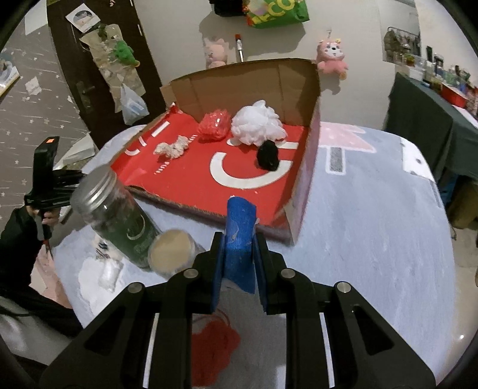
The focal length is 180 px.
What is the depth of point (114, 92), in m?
0.984
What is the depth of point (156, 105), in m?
1.421
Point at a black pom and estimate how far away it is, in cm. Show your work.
Location: (268, 153)
Edge pixels: (267, 140), (267, 170)
Size in the image = 170 − 140 = 30 px
Actual size ≈ 4.4 cm
Depth = focal length × actual size ÷ size in the image = 180 × 4.4 ÷ 30 = 26.4 cm
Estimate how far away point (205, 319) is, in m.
0.143
